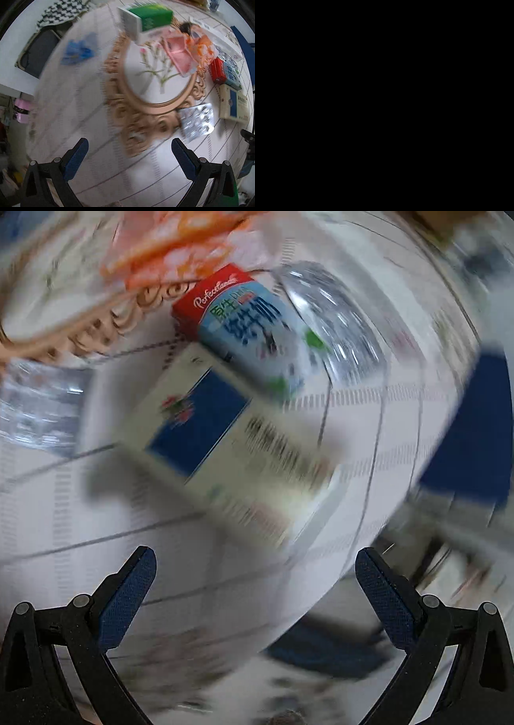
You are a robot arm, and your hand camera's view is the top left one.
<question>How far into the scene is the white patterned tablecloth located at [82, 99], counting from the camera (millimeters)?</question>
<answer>About 185 millimeters</answer>
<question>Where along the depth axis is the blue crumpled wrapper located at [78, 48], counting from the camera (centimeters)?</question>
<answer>About 22.0 centimeters</answer>
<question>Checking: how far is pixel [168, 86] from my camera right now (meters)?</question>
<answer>About 0.170 meters</answer>
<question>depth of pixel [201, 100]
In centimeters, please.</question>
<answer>About 15.6 centimeters</answer>
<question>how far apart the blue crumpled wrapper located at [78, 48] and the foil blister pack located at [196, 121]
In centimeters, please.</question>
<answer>About 31.9 centimeters</answer>
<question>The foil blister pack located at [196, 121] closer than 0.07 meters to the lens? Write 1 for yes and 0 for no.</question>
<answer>0</answer>
